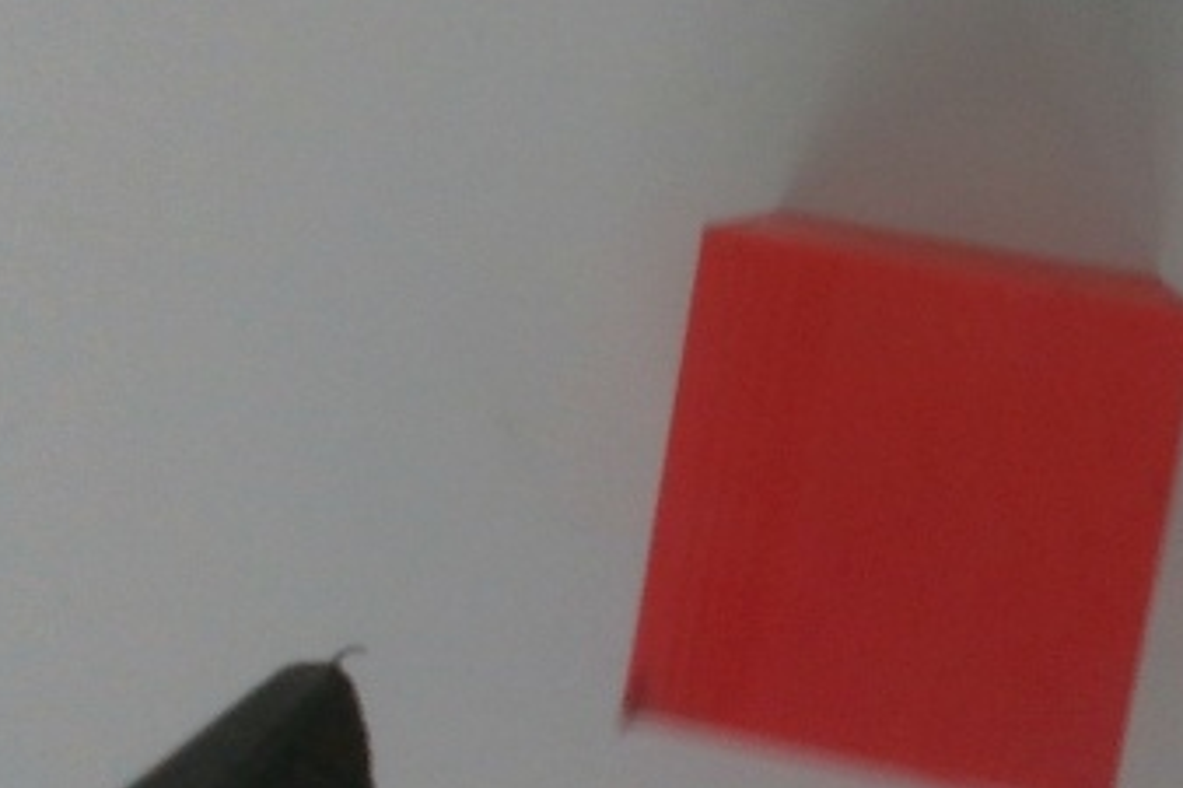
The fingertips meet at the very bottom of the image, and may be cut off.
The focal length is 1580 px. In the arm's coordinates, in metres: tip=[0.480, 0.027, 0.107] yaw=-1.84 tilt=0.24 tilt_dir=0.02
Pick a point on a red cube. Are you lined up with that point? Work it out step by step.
Red cube: pixel (932, 386)
Going straight down, the gripper lands at: (867, 627)
Gap right in the picture ≈ 0.007 m
Gap up in the picture ≈ 0.024 m
Picture right, in the arm's axes = (cos(yaw), sin(yaw)) = (cos(-1.84), sin(-1.84)) = (-0.266, -0.964)
Picture up, in the arm's axes = (-sin(yaw), cos(yaw)) = (0.964, -0.266)
Move = gap right × picture right + gap up × picture up = 0.007 × (-0.266, -0.964) + 0.024 × (0.964, -0.266) = (0.021, -0.013) m
Goal = tip + move = (0.480, 0.027) + (0.021, -0.013) = (0.501, 0.014) m
Length of the move = √(0.021² + (-0.013)²) = 0.025 m
Lined up (within 0.02 m)? 0.025 ≥ 0.02, so no
